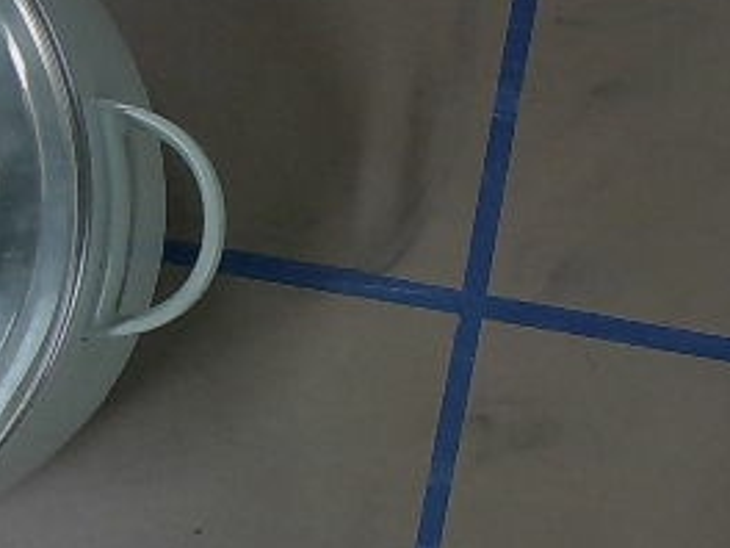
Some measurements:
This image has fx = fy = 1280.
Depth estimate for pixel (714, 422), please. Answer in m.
Roughly 0.52 m
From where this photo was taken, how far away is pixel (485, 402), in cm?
Roughly 52 cm
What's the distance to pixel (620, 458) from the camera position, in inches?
Roughly 20 in
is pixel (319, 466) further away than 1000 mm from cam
No
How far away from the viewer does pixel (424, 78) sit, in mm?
Roughly 514 mm
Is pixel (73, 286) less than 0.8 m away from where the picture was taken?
Yes
